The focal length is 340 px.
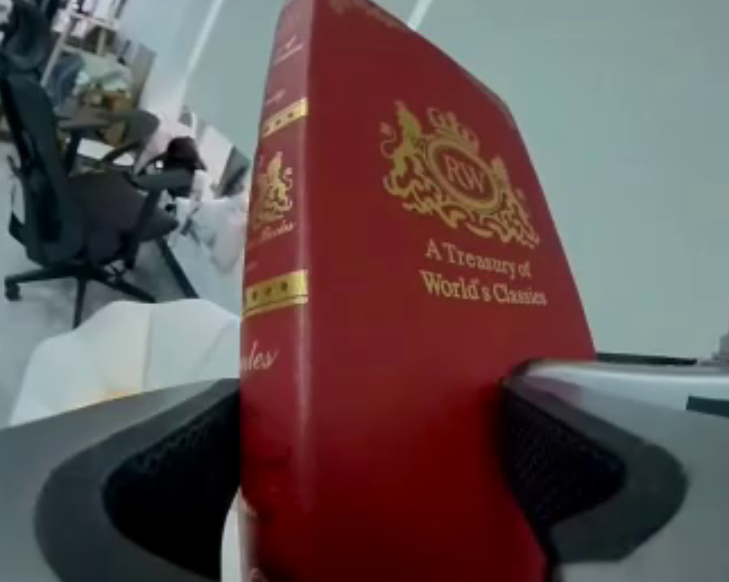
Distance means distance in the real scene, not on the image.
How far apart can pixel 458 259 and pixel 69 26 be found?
13.069ft

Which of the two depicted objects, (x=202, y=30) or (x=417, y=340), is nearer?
(x=417, y=340)

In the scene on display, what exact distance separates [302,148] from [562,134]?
3.126ft

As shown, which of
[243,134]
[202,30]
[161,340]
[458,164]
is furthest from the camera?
[202,30]

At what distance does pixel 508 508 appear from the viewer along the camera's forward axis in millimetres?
121

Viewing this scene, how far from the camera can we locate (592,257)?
791mm

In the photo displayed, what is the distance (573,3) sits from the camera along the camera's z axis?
67.4cm

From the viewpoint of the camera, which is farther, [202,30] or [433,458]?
[202,30]

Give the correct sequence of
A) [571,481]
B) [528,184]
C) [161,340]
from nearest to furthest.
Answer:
[571,481]
[528,184]
[161,340]

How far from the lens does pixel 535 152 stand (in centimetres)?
83.5

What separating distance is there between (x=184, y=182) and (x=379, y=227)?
1244 millimetres

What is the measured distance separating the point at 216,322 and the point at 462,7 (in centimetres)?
133.1

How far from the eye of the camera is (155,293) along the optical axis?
5.146 feet

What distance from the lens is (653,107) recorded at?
63.2 centimetres

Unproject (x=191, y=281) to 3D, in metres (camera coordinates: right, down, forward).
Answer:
(-0.854, -0.021, 1.613)

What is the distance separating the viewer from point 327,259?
10.0 centimetres

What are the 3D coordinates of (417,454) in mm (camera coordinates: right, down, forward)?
(16, 52, 108)

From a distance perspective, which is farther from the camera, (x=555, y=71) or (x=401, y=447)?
(x=555, y=71)

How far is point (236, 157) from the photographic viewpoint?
5.701 feet

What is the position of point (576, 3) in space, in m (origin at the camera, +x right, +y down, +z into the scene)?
(0.626, -0.794, 0.669)

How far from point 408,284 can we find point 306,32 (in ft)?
0.344

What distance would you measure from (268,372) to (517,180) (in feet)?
0.501

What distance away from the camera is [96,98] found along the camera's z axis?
1.684m
